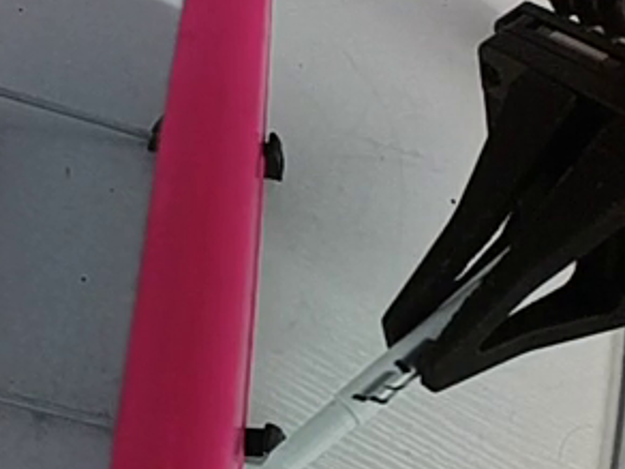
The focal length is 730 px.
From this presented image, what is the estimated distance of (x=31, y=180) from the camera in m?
0.34

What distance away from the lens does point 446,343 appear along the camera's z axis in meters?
0.17

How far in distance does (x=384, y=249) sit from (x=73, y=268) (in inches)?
7.05

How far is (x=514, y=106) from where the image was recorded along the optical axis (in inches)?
7.54

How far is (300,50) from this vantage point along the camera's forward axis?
18.47 inches

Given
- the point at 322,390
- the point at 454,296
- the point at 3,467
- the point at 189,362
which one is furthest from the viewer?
the point at 322,390

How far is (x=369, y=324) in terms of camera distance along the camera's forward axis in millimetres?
392

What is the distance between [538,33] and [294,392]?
0.22 meters

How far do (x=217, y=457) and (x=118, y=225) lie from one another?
0.31m

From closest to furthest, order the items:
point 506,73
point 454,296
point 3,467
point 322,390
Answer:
point 454,296 < point 506,73 < point 3,467 < point 322,390

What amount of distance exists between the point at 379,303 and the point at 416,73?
0.626 ft

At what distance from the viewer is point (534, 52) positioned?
0.642ft

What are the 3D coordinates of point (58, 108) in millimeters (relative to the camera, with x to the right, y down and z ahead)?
(-132, -67, 363)

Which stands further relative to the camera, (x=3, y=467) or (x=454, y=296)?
(x=3, y=467)

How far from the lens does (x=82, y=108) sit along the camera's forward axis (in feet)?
1.22

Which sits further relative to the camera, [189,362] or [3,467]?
[3,467]

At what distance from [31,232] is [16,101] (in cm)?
7.8

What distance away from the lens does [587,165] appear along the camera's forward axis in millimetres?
172

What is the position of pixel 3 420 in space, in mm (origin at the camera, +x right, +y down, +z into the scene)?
(-129, 80, 281)

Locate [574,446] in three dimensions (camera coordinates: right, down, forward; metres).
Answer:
(0.166, 0.129, 0.423)

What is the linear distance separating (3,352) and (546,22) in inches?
9.90

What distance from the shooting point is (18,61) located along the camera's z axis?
0.37 m

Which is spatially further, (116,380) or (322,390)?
(322,390)
